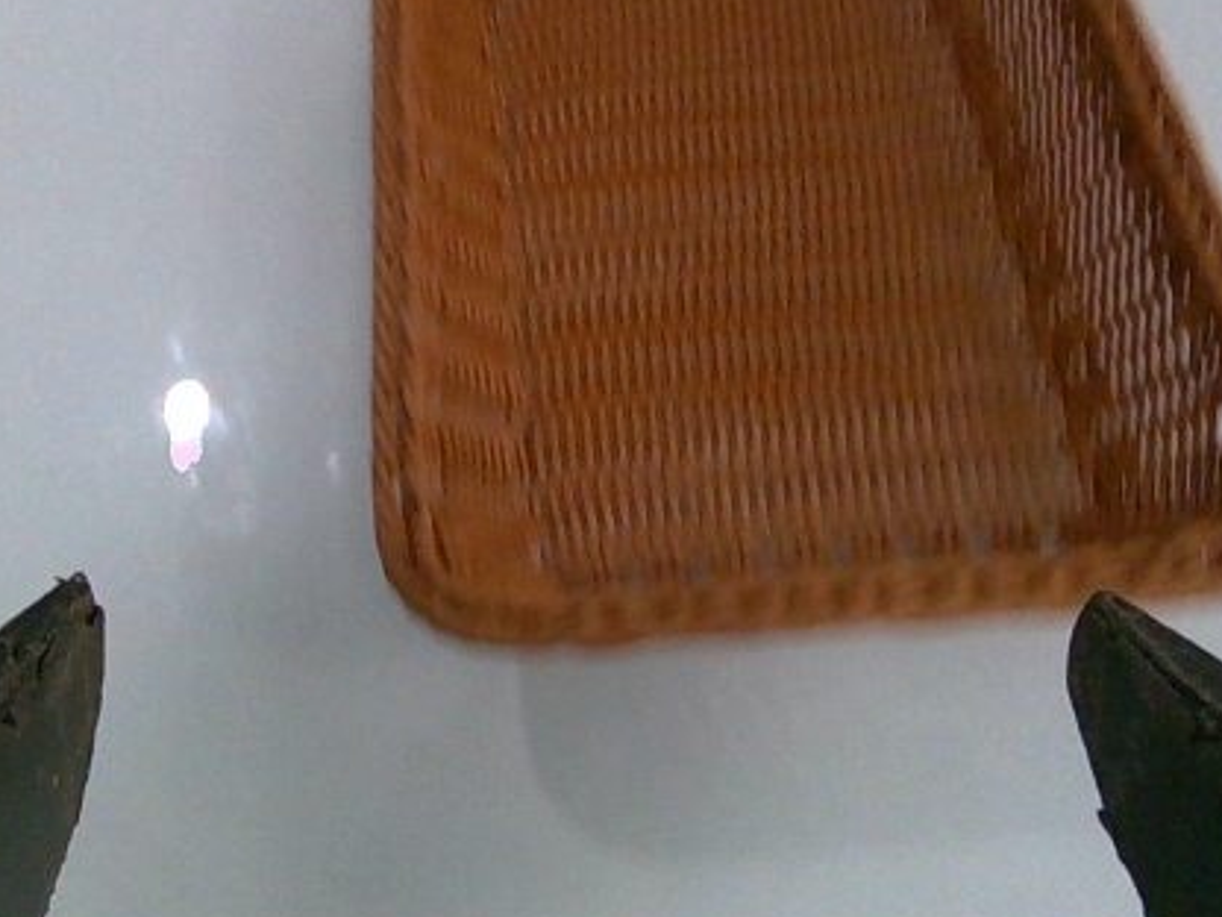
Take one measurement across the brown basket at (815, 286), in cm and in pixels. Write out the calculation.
Actual size ~ 24.3 cm
Edge pixels: (378, 221), (1198, 153)
Size in the image = sqrt((1198 - 378)**2 + (221 - 153)**2) = 823 px
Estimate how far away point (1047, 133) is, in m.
0.392
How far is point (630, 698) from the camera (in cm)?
34.1
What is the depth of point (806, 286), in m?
0.397
